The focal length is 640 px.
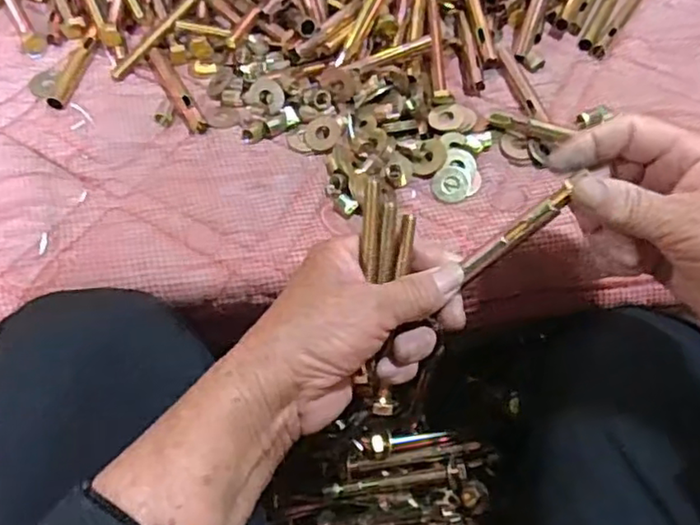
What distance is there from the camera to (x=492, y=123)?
1.446 feet

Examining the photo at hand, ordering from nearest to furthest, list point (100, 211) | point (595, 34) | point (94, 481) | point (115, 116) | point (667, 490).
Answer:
point (94, 481)
point (667, 490)
point (100, 211)
point (115, 116)
point (595, 34)

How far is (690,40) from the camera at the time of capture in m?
0.507

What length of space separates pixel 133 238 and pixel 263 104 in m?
0.134

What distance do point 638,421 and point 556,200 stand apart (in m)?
0.146

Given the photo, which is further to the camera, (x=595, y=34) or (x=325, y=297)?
(x=595, y=34)

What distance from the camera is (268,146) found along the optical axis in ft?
1.416

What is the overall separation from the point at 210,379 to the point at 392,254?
11.3 cm

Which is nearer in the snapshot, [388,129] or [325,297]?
[325,297]

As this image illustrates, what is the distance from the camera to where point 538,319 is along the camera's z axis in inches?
16.59

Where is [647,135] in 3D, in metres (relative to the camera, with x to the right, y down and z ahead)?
(0.145, -0.062, 0.311)

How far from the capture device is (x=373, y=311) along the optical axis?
0.973 ft

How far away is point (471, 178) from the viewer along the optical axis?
420 millimetres

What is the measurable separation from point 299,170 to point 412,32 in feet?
0.466

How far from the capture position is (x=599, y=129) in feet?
1.041

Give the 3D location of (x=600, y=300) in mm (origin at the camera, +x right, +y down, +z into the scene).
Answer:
(170, 26, 432)

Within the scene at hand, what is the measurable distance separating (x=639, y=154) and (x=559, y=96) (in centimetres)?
16.9

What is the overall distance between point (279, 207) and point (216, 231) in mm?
43

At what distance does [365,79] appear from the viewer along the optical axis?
1.461 ft

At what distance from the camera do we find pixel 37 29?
47.5 centimetres

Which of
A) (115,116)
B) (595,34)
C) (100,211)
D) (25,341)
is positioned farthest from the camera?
(595,34)

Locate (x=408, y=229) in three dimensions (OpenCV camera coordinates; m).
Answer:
(0.031, -0.018, 0.337)

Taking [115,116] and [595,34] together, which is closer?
[115,116]
